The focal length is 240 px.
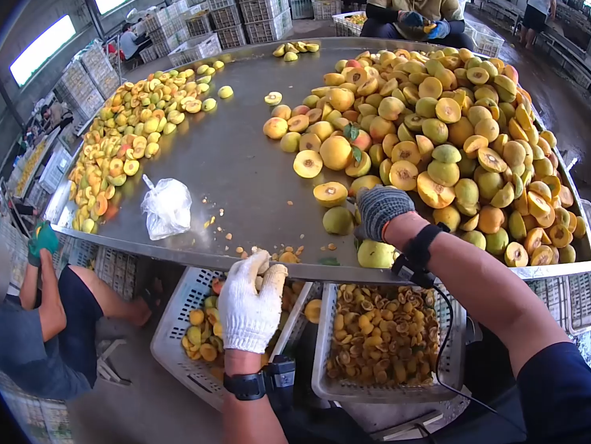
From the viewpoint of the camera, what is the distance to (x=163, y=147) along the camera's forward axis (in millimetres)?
790

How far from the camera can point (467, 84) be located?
0.406 meters

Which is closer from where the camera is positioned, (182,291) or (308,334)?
(182,291)

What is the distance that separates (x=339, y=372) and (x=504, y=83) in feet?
2.835

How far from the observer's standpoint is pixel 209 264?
444mm

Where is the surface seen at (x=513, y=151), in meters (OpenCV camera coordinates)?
(0.424, -0.144, 0.322)

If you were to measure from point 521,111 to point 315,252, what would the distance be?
22.30 inches

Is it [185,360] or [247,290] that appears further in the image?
[185,360]

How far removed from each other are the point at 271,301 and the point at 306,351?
0.521 m

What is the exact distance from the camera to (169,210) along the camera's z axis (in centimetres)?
50.0

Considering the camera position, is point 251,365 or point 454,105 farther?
point 454,105

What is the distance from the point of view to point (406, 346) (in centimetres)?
54.3

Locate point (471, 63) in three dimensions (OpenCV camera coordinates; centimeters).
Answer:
(41.5, -40.0, 38.7)

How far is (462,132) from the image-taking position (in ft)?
1.295

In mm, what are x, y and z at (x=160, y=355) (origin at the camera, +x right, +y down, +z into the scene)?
(-407, 377, 550)

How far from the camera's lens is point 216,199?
57.5cm

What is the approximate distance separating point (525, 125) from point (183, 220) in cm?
81.0

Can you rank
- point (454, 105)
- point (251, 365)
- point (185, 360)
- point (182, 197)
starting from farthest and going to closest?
point (185, 360), point (182, 197), point (454, 105), point (251, 365)

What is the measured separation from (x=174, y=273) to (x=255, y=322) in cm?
86.4

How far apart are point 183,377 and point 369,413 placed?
0.599 metres

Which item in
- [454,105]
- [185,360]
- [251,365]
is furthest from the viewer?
[185,360]

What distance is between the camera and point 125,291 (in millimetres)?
923

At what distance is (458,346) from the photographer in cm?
42.8
